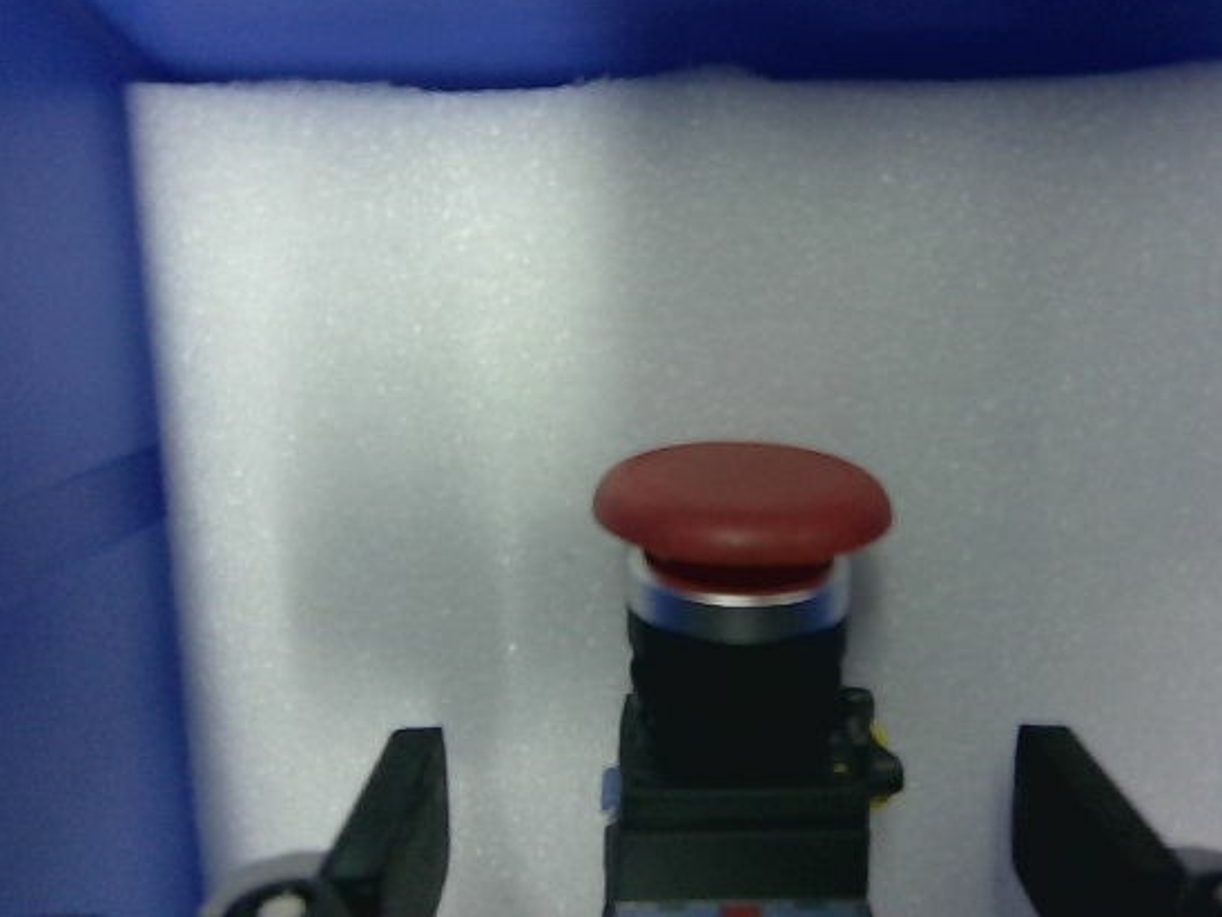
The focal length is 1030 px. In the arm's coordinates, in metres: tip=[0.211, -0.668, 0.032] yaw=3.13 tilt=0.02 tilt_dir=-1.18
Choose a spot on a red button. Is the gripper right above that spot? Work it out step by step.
Red button: pixel (728, 505)
Spot straight below the gripper: (741, 756)
Offset right in the image ≈ -0.003 m
Offset up in the image ≈ 0.046 m
Image right, in the arm's axes = (cos(yaw), sin(yaw)) = (cos(3.13), sin(3.13)) = (-1.000, 0.012)
Image up, in the arm's axes = (-sin(yaw), cos(yaw)) = (-0.012, -1.000)
Move = offset right · image right + offset up · image up = -0.003 · (-1.000, 0.012) + 0.046 · (-0.012, -1.000) = (0.002, -0.046) m
New position = tip + move = (0.211, -0.668) + (0.002, -0.046) = (0.213, -0.714) m
Length of the move = √(0.002² + (-0.046)²) = 0.046 m
Lined up (within 0.02 m)? 0.046 ≥ 0.02, so no
